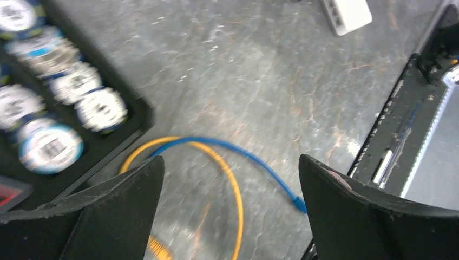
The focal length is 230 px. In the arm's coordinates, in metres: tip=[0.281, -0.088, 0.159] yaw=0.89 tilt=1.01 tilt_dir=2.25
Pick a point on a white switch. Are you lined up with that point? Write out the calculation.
White switch: pixel (348, 13)
Where the gripper would land if it went straight down: (193, 156)
Gap right in the image ≈ 0.244 m
Gap up in the image ≈ 0.227 m
Image right, in the arm's axes = (cos(yaw), sin(yaw)) = (cos(0.89), sin(0.89)) = (0.629, 0.777)
Image up, in the arm's axes = (-sin(yaw), cos(yaw)) = (-0.777, 0.629)
Move = gap right * image right + gap up * image up = 0.244 * (0.629, 0.777) + 0.227 * (-0.777, 0.629) = (-0.023, 0.332) m
New position = tip + move = (0.281, -0.088) + (-0.023, 0.332) = (0.258, 0.244) m
Length of the move = sqrt((-0.023)^2 + 0.332^2) = 0.333 m
Lined up (within 0.02 m)? 0.333 >= 0.02, so no
